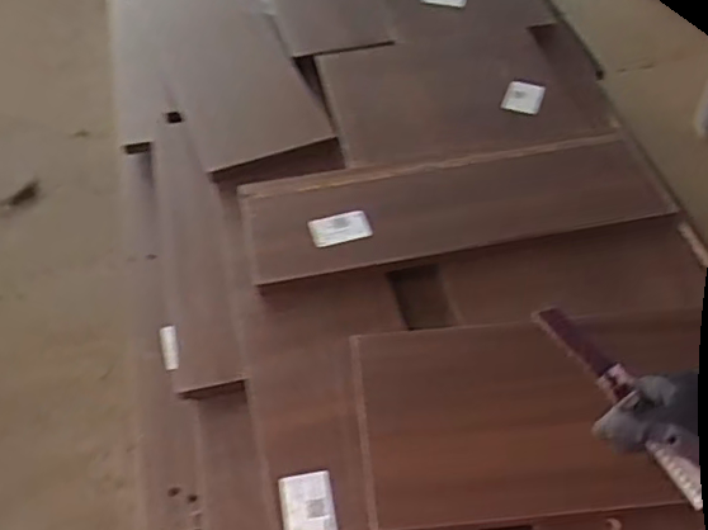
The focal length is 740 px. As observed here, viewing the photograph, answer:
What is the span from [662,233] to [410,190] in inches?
11.87

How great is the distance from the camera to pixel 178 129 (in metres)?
1.002

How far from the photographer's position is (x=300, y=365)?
0.751 metres

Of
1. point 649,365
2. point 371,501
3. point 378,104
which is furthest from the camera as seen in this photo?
point 378,104

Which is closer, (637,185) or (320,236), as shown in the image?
(320,236)

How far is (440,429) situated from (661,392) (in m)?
0.193

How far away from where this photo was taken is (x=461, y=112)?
1001 millimetres

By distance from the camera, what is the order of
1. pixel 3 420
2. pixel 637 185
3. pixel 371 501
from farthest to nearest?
pixel 3 420
pixel 637 185
pixel 371 501

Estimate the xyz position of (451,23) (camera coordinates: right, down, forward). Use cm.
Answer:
(15.8, -39.5, 121.0)

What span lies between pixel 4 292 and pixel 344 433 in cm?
139.2

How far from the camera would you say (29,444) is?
1491mm

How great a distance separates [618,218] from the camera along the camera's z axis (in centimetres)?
88.8

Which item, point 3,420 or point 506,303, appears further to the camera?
point 3,420

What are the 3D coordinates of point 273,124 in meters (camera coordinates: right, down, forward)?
(-0.114, -0.199, 1.050)

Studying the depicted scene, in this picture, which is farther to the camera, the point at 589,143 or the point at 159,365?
the point at 589,143

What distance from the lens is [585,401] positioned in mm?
698

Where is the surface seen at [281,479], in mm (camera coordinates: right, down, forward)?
(-66, 195, 673)

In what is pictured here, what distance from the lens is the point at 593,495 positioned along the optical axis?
0.644 m

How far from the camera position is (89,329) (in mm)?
1703

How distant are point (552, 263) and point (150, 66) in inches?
21.93

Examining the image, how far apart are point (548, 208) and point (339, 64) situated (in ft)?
1.269

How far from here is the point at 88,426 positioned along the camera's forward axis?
1.546 metres

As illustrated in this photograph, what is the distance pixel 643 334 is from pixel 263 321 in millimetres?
395
